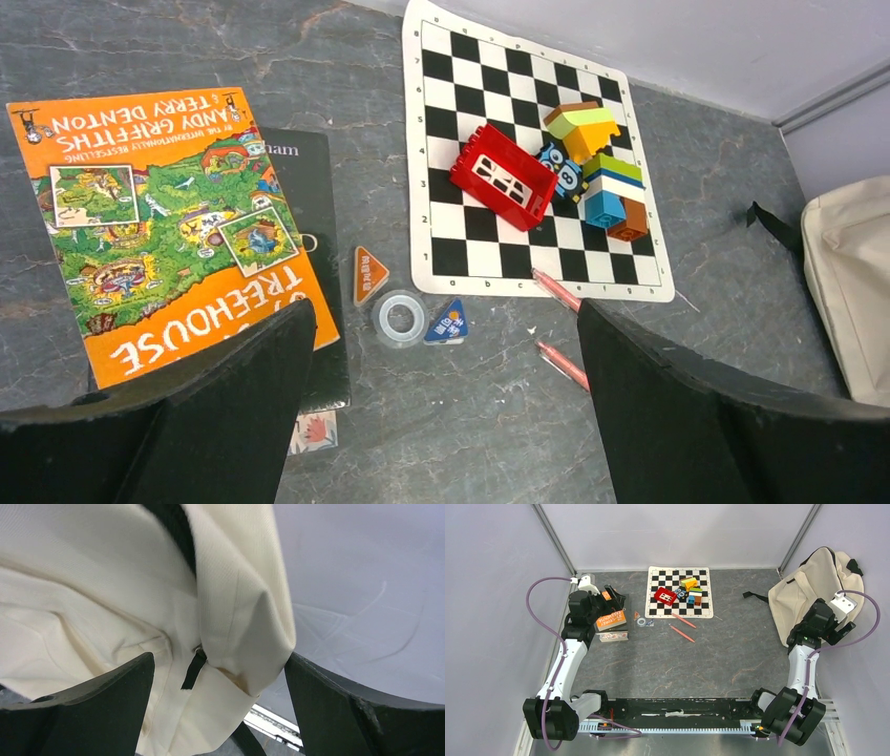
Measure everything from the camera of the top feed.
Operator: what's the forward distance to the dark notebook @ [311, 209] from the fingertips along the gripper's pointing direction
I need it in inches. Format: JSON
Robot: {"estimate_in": 6.6}
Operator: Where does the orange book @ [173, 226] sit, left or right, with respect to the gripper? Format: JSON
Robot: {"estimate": "left"}
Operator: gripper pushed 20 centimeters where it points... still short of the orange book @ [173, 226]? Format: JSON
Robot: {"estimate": false}
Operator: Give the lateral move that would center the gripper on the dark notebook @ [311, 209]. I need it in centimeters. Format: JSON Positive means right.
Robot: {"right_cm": -10.5}
